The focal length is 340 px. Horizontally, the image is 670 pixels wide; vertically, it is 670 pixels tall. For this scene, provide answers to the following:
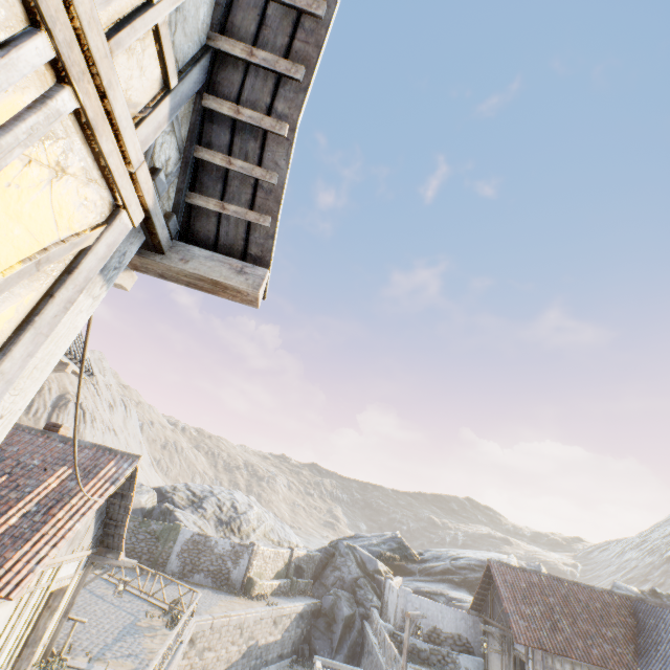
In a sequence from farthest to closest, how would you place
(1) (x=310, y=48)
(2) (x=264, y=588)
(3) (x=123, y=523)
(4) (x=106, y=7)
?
(2) (x=264, y=588)
(3) (x=123, y=523)
(1) (x=310, y=48)
(4) (x=106, y=7)

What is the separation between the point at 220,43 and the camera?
243cm

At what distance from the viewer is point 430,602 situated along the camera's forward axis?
21.4m

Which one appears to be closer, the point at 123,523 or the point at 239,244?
the point at 239,244

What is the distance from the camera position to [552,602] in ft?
57.9

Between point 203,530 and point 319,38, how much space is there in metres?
34.2

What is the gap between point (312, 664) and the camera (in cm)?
2414

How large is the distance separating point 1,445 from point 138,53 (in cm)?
1216

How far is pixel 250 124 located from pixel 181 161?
0.61 meters

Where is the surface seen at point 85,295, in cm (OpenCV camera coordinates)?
(-153, -24, 205)

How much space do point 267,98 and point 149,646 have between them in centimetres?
1873

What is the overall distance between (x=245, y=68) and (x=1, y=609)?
39.5 feet

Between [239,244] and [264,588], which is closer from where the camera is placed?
[239,244]

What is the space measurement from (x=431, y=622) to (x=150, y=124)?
2787 centimetres

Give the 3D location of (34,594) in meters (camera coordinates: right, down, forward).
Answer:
(-7.83, 6.74, 8.71)

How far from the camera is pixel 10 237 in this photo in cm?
147

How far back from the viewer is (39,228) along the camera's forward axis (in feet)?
5.24

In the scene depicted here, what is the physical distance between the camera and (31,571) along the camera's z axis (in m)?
6.89

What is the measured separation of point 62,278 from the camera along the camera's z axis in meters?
1.80

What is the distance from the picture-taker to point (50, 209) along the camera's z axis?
163 centimetres

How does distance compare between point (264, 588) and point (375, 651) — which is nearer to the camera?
point (375, 651)

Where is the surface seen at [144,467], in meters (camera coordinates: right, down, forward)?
(-43.64, 30.41, 76.94)

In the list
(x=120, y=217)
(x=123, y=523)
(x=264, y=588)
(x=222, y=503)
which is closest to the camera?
(x=120, y=217)
